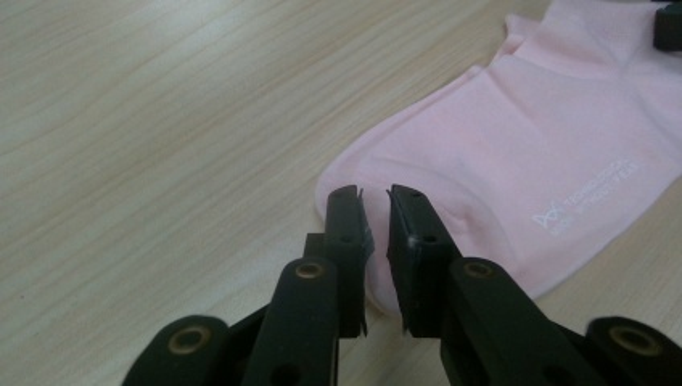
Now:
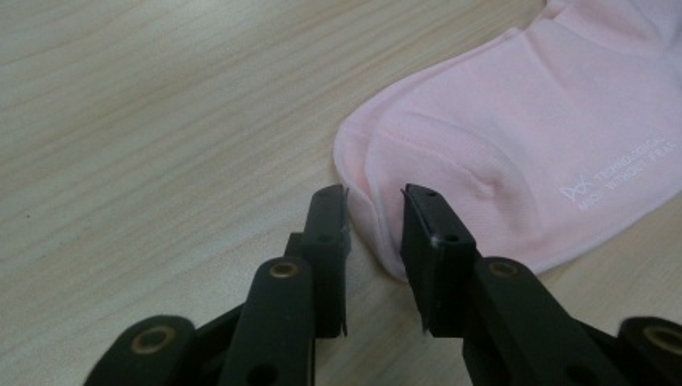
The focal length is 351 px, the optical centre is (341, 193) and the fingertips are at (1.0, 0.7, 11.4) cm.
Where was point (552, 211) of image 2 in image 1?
[526, 240]
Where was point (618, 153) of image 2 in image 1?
[585, 178]
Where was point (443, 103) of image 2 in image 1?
[411, 144]
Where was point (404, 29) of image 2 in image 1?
[370, 77]
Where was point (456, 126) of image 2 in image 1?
[426, 168]
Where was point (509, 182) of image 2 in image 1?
[479, 216]
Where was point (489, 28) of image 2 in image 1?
[449, 67]
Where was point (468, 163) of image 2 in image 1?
[441, 200]
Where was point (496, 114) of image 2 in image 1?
[464, 152]
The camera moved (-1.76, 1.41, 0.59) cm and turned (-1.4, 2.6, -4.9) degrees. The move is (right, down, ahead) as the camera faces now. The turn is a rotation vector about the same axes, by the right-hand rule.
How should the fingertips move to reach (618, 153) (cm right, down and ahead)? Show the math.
Match in image 1: (585, 178)
Lens distortion: small
Corrected for the turn = (585, 178) rotated by (1.4, -2.6, 4.9) degrees = (563, 190)
Disparity in x = 563 − 618 = -55 px
Pixels from centre = 563 − 341 = 222 px
Depth = (focal length × move right − pixels from centre × move ahead) ÷ disparity = (351 × (-1.76) − 222 × 0.59) ÷ (-55) = (-617.76 − 130.98) ÷ (-55) = -748.74 ÷ (-55) = 13.6 cm
Right of the camera ≈ 10.9 cm
Down from the camera ≈ -1.6 cm
Offset = (right, down, depth) − fingertips = (10.9, -1.6, 13.6) − (1.0, 0.7, 11.4) = (9.9, -2.3, 2.2) cm
Is that point where the fingertips would close? no
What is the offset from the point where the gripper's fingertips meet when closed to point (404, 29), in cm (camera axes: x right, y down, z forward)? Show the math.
Match in image 1: (370, 77)
Lens distortion: small
Corrected for the turn = (370, 77) rotated by (1.4, -2.6, 4.9) degrees = (364, 70)
Disparity in y = 70 − 29 = 41 px
Pixels from centre = 70 − 193 = -123 px
Depth = (focal length × move down − pixels from centre × move ahead) ÷ disparity = (351 × 1.41 − (-123) × 0.59) ÷ 41 = (494.91 − (-72.57)) ÷ 41 = 567.48 ÷ 41 = 13.8 cm
Right of the camera = (x − centre x) × depth ÷ focal length = (404 − 341) × 13.8 ÷ 351 = 2.5 cm
Down from the camera = (y − centre y) × depth ÷ focal length = (29 − 193) × 13.8 ÷ 351 = -6.4 cm
Offset = (right, down, depth) − fingertips = (2.5, -6.4, 13.8) − (1.0, 0.7, 11.4) = (1.5, -7.1, 2.4) cm
Is that point where the fingertips would close? no
